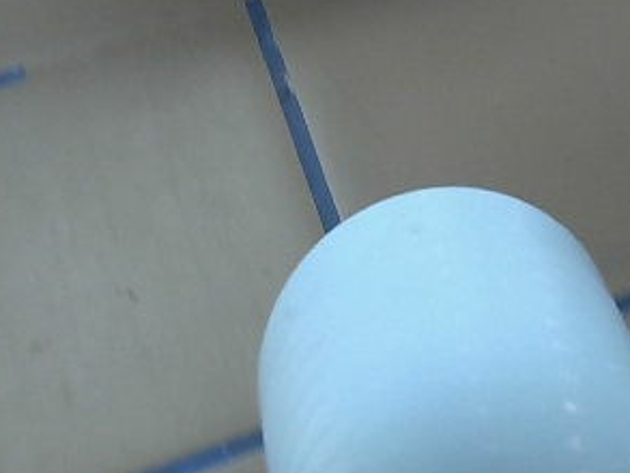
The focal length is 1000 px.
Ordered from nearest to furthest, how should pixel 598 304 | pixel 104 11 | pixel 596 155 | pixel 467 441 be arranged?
pixel 467 441, pixel 598 304, pixel 596 155, pixel 104 11

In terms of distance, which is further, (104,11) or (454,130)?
(104,11)

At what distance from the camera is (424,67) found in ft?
1.856

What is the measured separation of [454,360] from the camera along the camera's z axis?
0.468ft

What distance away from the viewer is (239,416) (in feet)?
1.638

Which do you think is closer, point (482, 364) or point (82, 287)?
point (482, 364)

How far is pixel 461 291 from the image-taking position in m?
0.155

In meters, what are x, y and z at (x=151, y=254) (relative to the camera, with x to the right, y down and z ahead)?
(-0.085, 0.009, 0.540)

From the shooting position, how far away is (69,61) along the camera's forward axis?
59.6 centimetres

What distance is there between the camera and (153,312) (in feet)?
1.728

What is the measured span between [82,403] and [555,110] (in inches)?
11.50

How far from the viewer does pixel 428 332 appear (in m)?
0.149

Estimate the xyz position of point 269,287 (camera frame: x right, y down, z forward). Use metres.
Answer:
(-0.023, 0.026, 0.525)

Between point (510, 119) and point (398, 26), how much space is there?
0.089 m

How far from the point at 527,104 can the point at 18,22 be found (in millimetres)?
304

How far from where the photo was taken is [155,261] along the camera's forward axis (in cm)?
53.8

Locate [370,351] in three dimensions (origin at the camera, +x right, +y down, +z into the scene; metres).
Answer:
(0.009, 0.017, 0.152)

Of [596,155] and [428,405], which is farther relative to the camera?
[596,155]

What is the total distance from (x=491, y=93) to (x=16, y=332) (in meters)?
0.282

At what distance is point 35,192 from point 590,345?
0.460 m

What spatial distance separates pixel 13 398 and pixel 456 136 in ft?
0.870

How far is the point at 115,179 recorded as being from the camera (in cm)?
56.1

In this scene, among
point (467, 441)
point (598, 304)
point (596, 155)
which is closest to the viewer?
point (467, 441)
